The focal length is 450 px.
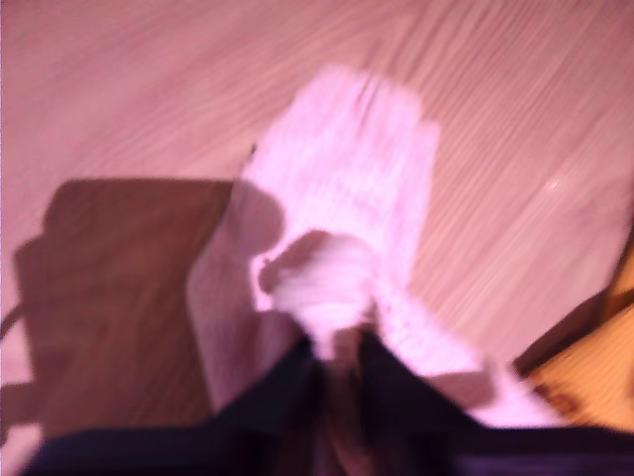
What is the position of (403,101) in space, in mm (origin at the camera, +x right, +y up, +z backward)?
(39, 70, -220)

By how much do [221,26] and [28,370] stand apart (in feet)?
0.556

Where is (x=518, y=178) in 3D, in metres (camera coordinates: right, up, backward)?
(0.097, 0.033, -0.224)

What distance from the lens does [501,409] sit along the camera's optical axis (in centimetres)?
18.4

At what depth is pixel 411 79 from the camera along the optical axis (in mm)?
228

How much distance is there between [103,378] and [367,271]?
10.6cm

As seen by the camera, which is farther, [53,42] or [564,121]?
[564,121]

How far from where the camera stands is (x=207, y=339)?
0.174 meters

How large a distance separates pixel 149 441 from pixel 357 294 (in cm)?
8.3

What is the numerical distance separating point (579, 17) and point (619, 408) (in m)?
0.216

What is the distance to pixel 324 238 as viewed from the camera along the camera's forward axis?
0.190 m

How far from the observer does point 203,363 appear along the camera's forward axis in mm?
174

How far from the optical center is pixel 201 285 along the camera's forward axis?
0.180 m

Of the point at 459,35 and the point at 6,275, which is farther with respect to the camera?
the point at 459,35

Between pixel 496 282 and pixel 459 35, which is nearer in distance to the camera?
pixel 496 282

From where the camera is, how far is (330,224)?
7.56 inches

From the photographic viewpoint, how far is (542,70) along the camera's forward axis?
24.5cm

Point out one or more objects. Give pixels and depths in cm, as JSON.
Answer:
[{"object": "white sock", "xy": [347, 189], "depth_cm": 19.8}]
